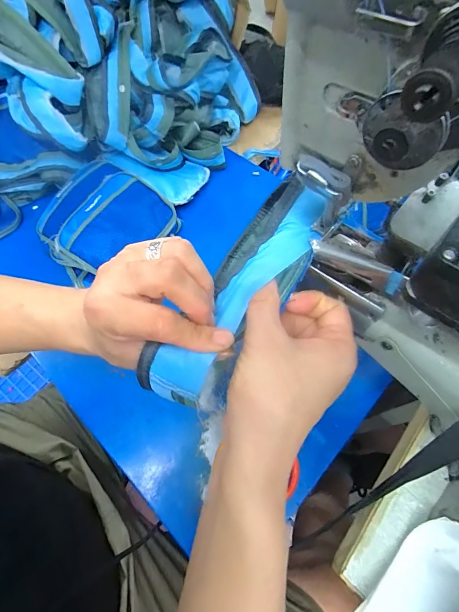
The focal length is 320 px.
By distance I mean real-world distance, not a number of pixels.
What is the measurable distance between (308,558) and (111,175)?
71.7 cm

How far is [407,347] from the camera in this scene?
0.242 metres

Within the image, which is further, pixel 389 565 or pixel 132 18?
pixel 132 18

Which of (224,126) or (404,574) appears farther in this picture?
(224,126)

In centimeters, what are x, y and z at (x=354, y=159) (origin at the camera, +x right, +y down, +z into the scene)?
(6.4, -7.4, 16.3)

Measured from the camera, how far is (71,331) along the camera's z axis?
0.261 m

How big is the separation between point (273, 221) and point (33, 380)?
0.822m

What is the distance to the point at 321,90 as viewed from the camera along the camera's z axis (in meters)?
0.149

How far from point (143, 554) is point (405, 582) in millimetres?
324

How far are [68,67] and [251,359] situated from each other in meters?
0.623

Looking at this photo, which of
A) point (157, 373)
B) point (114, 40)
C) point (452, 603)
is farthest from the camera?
point (114, 40)

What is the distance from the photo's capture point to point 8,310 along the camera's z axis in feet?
0.905

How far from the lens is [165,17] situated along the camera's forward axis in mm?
719

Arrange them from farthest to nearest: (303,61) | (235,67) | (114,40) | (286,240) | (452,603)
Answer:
1. (235,67)
2. (114,40)
3. (452,603)
4. (286,240)
5. (303,61)

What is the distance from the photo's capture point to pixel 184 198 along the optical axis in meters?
0.613

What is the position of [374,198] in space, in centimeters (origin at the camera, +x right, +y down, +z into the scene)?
(7.8, -5.8, 17.4)

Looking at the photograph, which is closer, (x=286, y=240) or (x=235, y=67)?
(x=286, y=240)

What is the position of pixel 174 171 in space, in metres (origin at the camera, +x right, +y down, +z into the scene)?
(-0.114, -0.278, 0.662)

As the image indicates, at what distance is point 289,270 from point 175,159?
508mm

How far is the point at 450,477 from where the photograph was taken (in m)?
0.332

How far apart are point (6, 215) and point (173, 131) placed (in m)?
0.361

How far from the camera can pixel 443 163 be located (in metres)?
0.144

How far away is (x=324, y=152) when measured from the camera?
0.571ft
